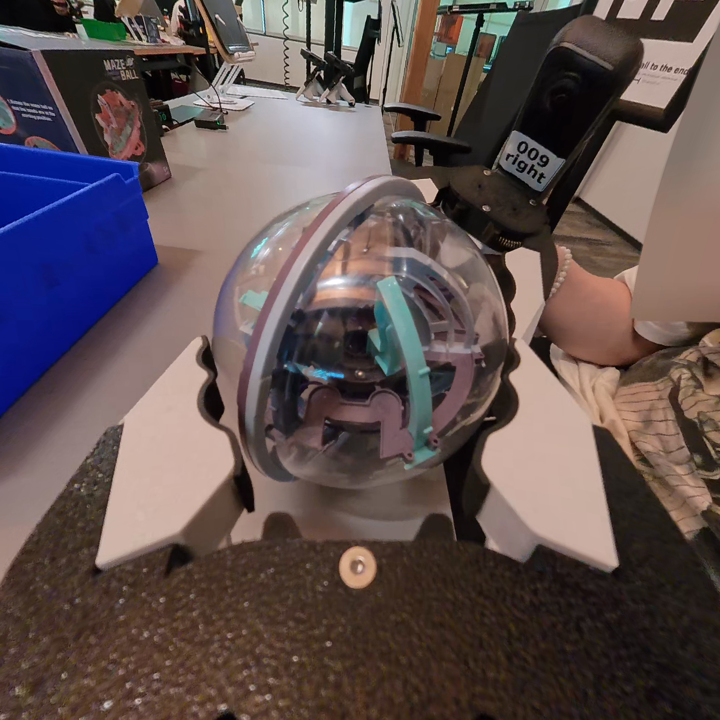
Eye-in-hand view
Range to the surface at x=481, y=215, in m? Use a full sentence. The camera's distance to the surface at x=481, y=215 comes out to 0.208 metres.
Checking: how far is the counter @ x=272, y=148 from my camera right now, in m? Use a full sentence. The counter @ x=272, y=148 lies at roughly 0.769 metres from the camera.
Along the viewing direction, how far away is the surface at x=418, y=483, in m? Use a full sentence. Along the camera's viewing axis, the surface at x=418, y=483 is 0.213 metres out.
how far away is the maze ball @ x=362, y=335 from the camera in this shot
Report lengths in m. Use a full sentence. Seen from the camera, the maze ball @ x=362, y=335 lies at a depth of 0.115 metres.
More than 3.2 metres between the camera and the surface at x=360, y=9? Yep.
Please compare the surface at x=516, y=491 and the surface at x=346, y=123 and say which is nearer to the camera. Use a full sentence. Between the surface at x=516, y=491 and the surface at x=346, y=123, the one that comes first in depth is the surface at x=516, y=491.
